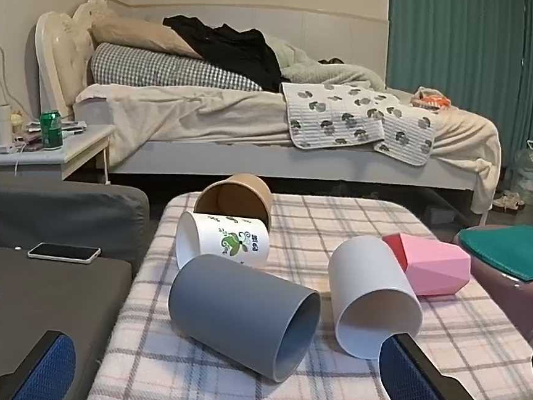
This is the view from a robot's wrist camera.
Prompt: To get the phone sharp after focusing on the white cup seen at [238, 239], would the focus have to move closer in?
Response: no

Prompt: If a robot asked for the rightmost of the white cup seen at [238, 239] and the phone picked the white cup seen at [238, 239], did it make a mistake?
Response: no

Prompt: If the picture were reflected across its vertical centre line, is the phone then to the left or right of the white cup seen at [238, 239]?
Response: right

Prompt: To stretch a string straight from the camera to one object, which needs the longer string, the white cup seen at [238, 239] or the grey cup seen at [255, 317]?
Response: the white cup

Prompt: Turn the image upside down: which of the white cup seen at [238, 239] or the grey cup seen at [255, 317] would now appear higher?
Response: the grey cup

